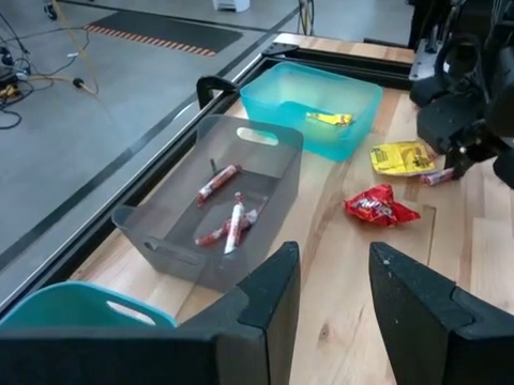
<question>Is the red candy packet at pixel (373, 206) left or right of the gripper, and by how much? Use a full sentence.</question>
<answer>Relative to the jaws, the side-to-side position of the red candy packet at pixel (373, 206) is 6.9 cm right.</answer>
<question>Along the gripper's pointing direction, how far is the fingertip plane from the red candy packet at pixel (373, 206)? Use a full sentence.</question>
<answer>Looking down the gripper's axis, the fingertips are behind the red candy packet at pixel (373, 206) by 27.9 cm.</answer>
